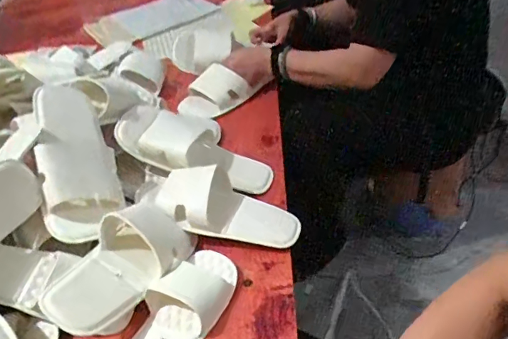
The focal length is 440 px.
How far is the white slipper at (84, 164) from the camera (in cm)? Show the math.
Edge pixels: (64, 85), (88, 242)
Actual size parallel to the image plane ~ 23.5 cm
Size in pixels = sqrt((88 - 64)**2 + (242 - 85)**2) = 159 px
Distance from the camera = focal length * actual size / size in pixels = 440 * 23.5 / 159 = 65.0 cm
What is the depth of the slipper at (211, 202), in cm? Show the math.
Edge pixels: (169, 172), (286, 249)
Actual size parallel to the image plane ~ 22.4 cm
Size in pixels = sqrt((286 - 169)**2 + (249 - 172)**2) = 140 px
Distance from the camera = focal length * actual size / size in pixels = 440 * 22.4 / 140 = 70.4 cm
